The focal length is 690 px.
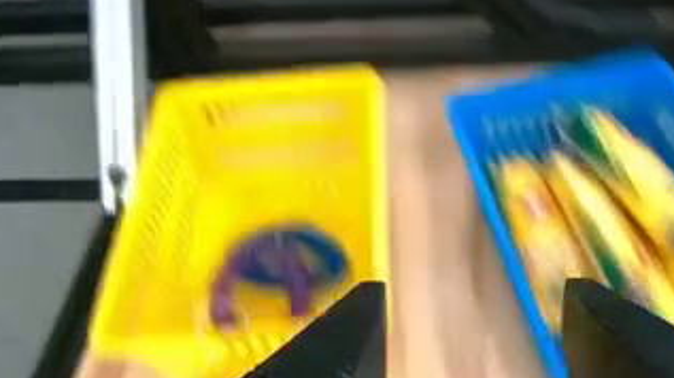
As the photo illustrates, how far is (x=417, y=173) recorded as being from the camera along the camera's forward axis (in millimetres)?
379

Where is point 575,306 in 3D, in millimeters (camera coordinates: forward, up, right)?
(95, -17, 34)

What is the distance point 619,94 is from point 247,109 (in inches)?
7.38

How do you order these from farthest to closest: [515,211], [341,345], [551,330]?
[515,211]
[551,330]
[341,345]

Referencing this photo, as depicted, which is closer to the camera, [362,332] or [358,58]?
[362,332]

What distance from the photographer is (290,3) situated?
18.60 inches

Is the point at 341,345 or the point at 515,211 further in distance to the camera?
the point at 515,211

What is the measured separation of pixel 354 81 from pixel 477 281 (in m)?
0.116

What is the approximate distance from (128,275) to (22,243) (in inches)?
53.81

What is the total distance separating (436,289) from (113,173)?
18.7cm

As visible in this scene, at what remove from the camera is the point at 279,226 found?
0.364 meters

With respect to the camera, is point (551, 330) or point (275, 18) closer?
point (551, 330)

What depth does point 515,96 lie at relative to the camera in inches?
13.10

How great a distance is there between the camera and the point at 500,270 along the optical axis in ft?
1.079

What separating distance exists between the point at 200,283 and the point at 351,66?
0.174 meters

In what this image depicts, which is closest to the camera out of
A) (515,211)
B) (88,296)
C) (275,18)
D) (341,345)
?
(341,345)

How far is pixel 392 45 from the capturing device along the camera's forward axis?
0.437 meters

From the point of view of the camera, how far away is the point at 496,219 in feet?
0.925

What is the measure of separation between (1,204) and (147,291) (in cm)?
147.6

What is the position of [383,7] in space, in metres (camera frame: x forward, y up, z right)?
(0.454, 0.119, 0.032)

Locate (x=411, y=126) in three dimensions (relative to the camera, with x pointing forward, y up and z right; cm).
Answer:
(40.5, 3.7, 4.5)

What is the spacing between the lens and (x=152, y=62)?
43.8 centimetres

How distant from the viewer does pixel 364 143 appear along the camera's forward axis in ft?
1.193
